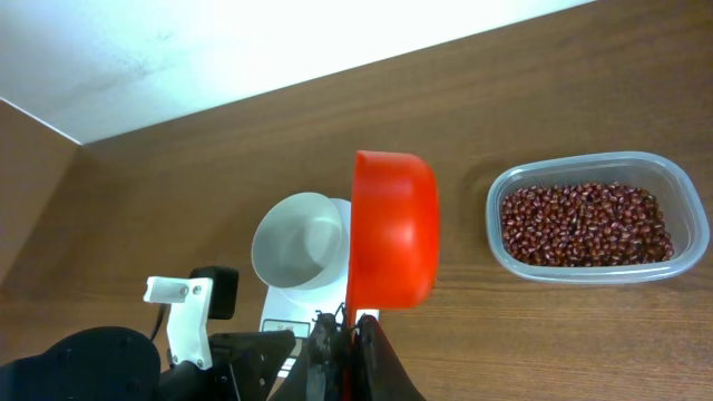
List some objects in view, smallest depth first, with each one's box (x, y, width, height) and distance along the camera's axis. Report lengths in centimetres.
1. clear plastic container: [486, 151, 224, 133], 29.2 cm
2. white kitchen scale: [260, 198, 119, 180], 44.1 cm
3. white plastic bowl: [252, 193, 97, 97], 46.2 cm

